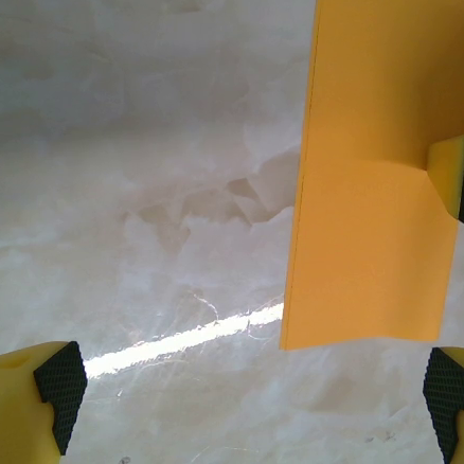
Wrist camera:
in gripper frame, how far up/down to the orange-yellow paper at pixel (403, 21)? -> up 0.068 m
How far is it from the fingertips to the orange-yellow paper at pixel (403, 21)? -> 0.175 m
